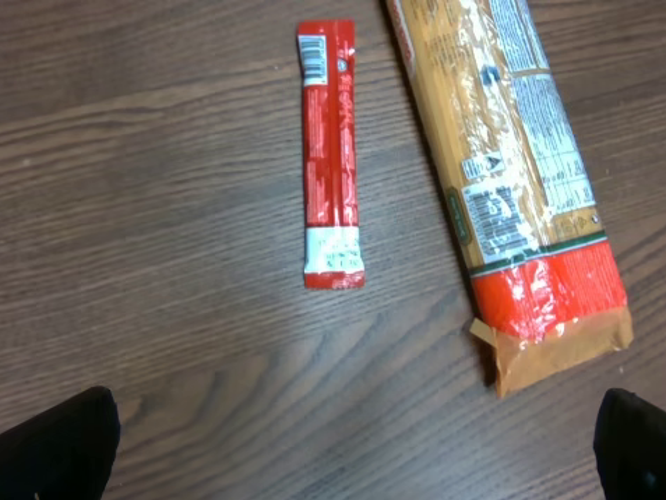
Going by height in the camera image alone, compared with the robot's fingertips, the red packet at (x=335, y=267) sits higher.
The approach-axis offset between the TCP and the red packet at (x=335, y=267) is 15 cm.
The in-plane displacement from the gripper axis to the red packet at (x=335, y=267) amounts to 1 cm to the left and 5 cm down.
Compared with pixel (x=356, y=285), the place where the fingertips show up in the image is lower.
